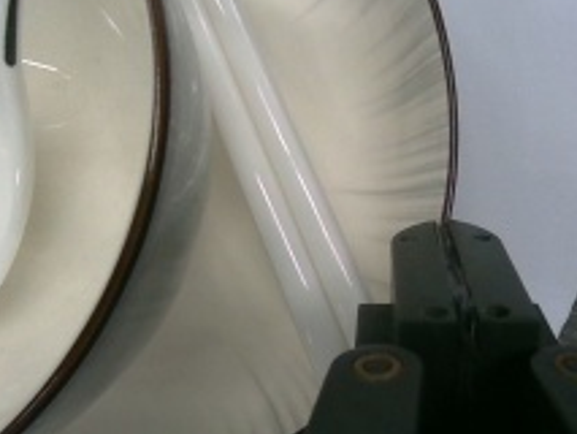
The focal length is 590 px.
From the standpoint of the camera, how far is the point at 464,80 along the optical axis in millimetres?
145

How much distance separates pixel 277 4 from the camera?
5.71 inches

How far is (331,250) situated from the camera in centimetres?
10.9

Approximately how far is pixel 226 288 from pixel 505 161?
7.4 cm

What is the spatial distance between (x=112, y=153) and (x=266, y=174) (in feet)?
0.118

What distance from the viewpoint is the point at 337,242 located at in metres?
0.111

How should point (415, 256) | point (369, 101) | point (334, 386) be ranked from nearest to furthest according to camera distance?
point (334, 386)
point (415, 256)
point (369, 101)

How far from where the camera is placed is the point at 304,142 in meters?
0.138

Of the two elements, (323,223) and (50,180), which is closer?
(323,223)

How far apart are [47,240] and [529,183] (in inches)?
4.39

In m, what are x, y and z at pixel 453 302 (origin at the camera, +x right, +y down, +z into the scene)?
(0.023, 0.012, 0.079)

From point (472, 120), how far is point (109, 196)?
8.7 centimetres

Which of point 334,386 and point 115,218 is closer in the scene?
point 334,386

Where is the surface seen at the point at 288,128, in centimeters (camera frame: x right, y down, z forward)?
(0.1, -2.0, 13.5)

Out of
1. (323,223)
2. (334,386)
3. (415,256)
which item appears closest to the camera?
(334,386)

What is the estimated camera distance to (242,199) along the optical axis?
0.138m

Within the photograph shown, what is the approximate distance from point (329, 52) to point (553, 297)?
0.080 meters

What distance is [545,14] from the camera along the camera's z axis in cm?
14.5

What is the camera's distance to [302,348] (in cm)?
12.5

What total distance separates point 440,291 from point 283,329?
0.059m

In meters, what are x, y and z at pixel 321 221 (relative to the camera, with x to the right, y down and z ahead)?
(0.007, 0.001, 0.114)

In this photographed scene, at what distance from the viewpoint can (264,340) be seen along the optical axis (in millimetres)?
134

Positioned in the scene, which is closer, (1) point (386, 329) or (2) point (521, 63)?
(1) point (386, 329)
